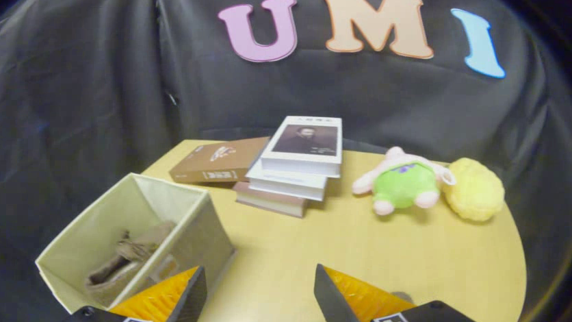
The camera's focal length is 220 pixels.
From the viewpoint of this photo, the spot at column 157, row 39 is 76.1 cm away.
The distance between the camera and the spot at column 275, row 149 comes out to 50.4 cm.
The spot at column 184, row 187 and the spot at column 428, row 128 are 77.3 cm apart.
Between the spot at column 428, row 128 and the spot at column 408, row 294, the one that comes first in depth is the spot at column 408, row 294.
